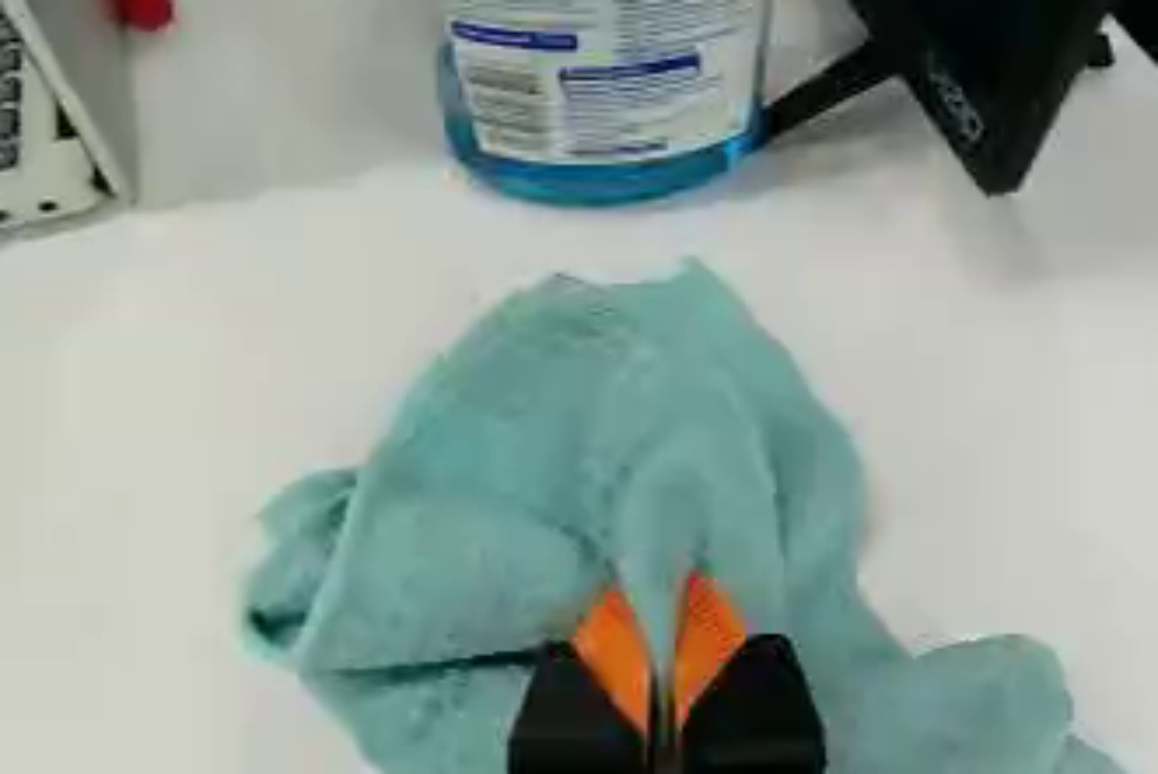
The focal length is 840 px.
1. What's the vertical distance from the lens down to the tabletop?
22.0 cm
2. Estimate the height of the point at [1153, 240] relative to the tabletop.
0.0 cm
